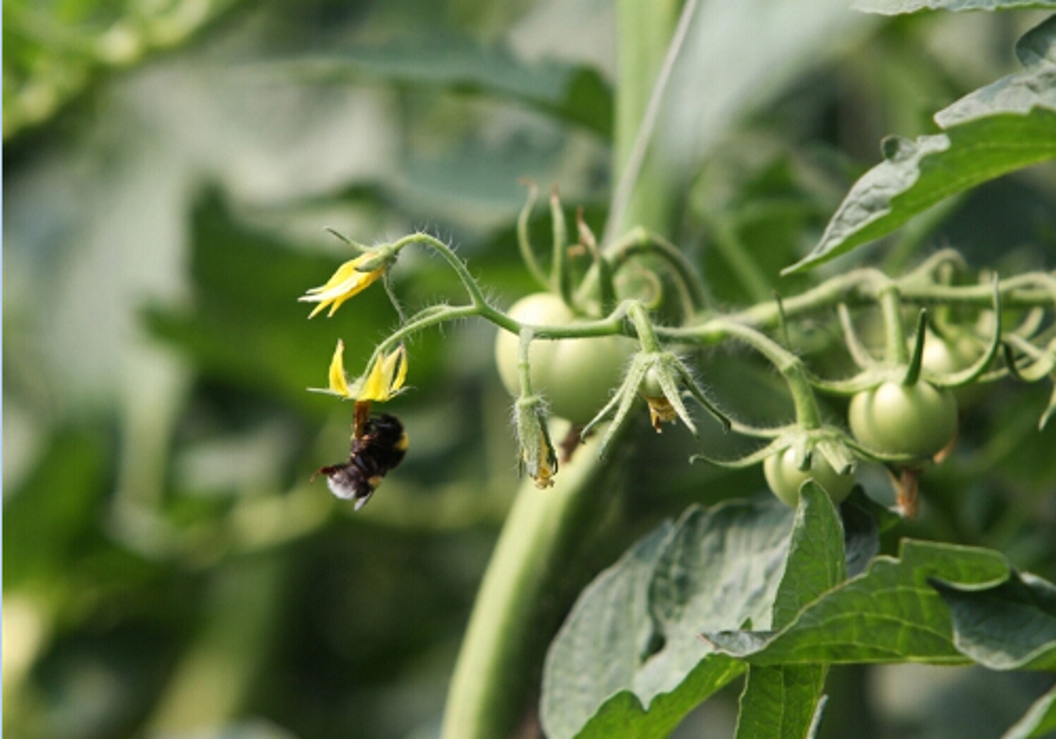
Measured end to end, the black bumblebee @ 368,459 is approximately 17 millimetres.
A ruler laid along the green tomato @ 562,362 would read about 23 millimetres.
A gripper closing on the black bumblebee @ 368,459 needs an opening of about 7 millimetres.
The camera depth at the yellow flower @ 374,379 is 286 millimetres.
